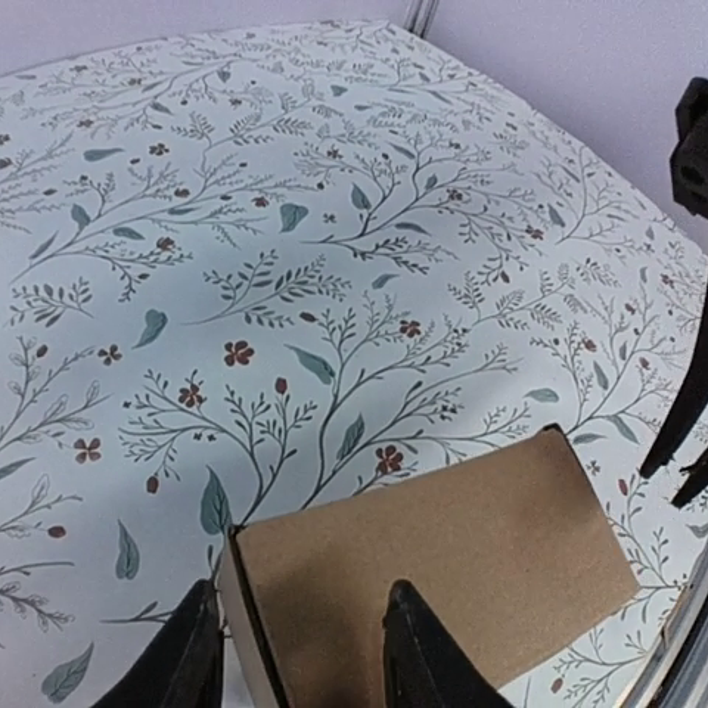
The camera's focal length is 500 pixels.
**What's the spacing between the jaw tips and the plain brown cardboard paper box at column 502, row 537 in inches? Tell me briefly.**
About 2.4 inches straight-line.

